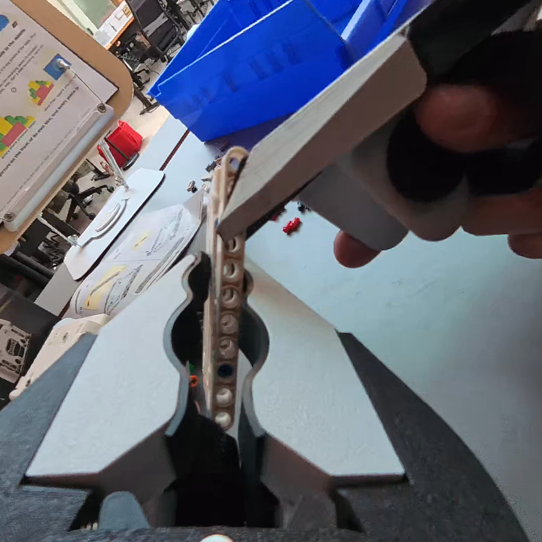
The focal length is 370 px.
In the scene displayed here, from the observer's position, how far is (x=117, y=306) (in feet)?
1.268

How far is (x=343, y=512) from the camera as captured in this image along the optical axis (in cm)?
6.0

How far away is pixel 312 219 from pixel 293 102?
0.191m

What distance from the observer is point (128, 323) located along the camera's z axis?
9.4 centimetres

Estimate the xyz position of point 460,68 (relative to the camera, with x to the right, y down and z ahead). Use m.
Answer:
(0.048, -0.052, 0.110)

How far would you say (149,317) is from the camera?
9.8 cm

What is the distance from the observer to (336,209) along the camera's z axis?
0.520 ft

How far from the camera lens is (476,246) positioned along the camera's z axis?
220 millimetres

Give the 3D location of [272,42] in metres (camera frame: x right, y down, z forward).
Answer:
(-0.003, -0.212, 0.375)

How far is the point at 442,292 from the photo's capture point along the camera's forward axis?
214mm

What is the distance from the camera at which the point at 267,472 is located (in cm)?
7.0

